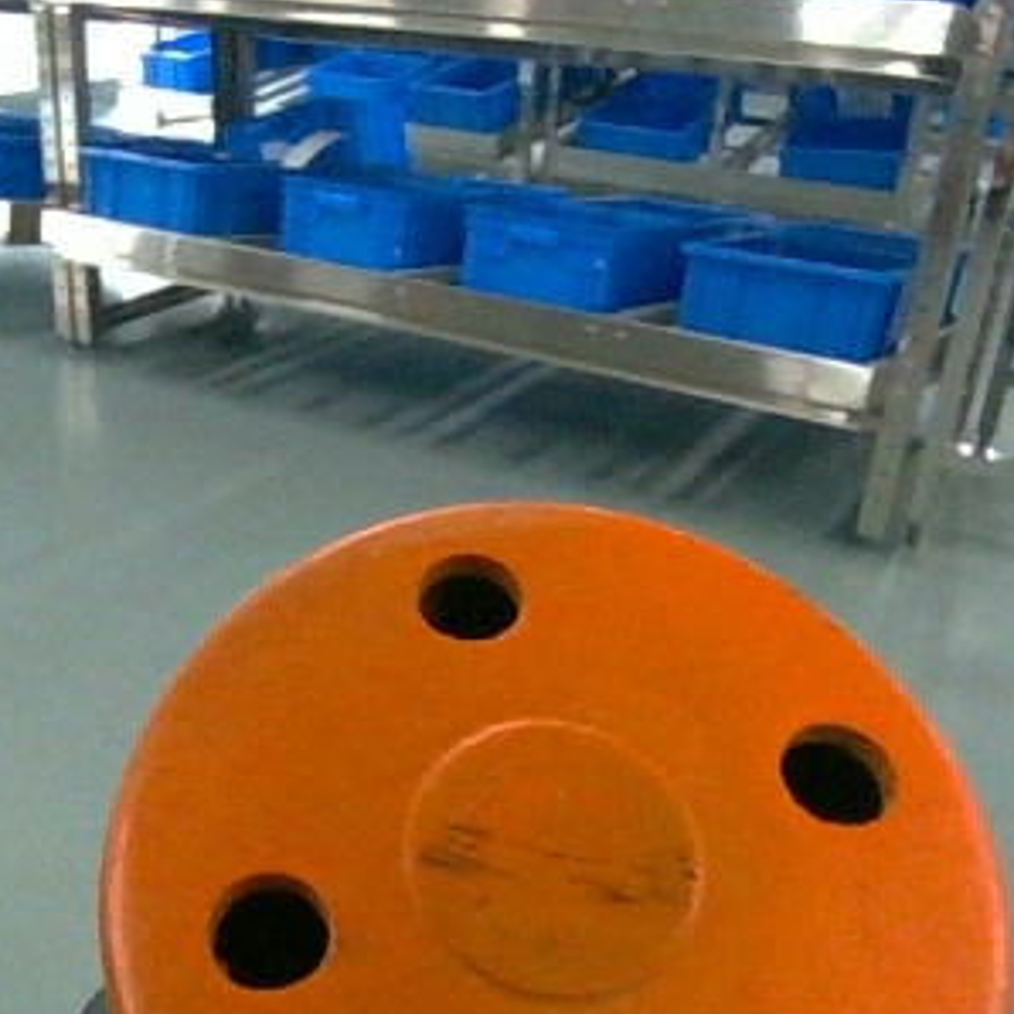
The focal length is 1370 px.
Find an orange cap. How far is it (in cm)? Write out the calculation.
Pixel: (563, 927)
Endpoints: (107, 939), (1008, 939)
Apparent size = 1008 - 107 = 901 px
Actual size ≈ 4.3 cm
Distance from the camera = focal length * actual size / apparent size = 1370 * 4.3 / 901 = 6.5 cm
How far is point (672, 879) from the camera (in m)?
0.07
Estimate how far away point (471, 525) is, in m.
0.07
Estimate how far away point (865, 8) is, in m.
1.99
